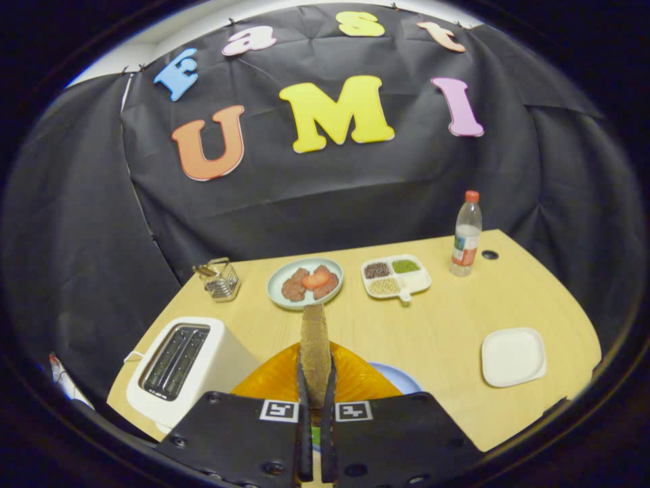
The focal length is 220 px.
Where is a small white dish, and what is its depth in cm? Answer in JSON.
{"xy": [311, 263], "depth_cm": 62.7}
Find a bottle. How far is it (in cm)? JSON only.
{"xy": [468, 229], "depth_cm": 41.1}
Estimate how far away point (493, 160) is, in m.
0.60
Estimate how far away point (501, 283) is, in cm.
40.7
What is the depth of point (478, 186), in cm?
67.1
